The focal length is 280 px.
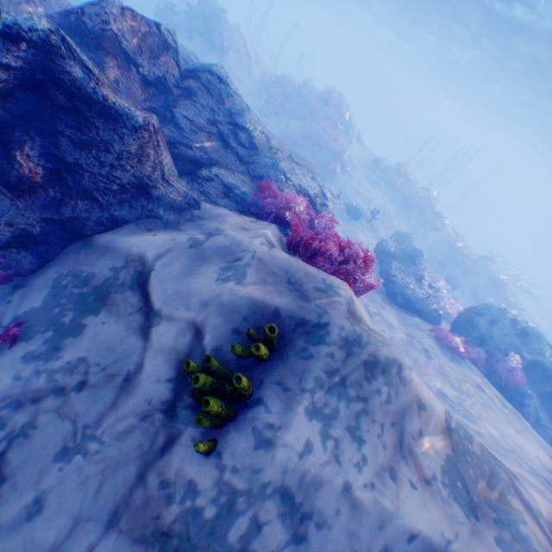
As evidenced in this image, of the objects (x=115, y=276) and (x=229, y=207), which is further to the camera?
(x=229, y=207)

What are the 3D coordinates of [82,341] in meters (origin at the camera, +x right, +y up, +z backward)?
(-2.41, -0.82, -3.44)

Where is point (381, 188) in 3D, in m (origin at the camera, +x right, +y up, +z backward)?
(8.31, 6.88, -21.70)

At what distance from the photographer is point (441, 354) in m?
8.43

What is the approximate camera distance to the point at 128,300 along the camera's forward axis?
3602mm

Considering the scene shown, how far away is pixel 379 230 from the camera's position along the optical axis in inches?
714

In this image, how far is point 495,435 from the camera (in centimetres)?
644

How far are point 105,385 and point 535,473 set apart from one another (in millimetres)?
8038

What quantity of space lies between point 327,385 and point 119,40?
6902mm

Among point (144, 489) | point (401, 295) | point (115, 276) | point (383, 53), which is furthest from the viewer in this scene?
point (383, 53)

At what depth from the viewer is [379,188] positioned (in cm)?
2159

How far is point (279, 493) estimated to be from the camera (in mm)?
2506

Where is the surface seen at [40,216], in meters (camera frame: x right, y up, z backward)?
(-3.53, 0.90, -4.12)

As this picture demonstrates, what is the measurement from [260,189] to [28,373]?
4.85 metres

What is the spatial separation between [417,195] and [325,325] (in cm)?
2345

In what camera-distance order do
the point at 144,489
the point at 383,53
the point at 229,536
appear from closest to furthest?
1. the point at 229,536
2. the point at 144,489
3. the point at 383,53

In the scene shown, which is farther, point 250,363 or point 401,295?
point 401,295

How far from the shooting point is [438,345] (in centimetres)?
894

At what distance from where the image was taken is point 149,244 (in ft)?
13.6

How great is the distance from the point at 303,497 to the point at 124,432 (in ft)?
6.23

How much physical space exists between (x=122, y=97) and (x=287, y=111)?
19.3 metres

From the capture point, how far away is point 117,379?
10.3ft

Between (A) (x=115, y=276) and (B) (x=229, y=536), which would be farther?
(A) (x=115, y=276)
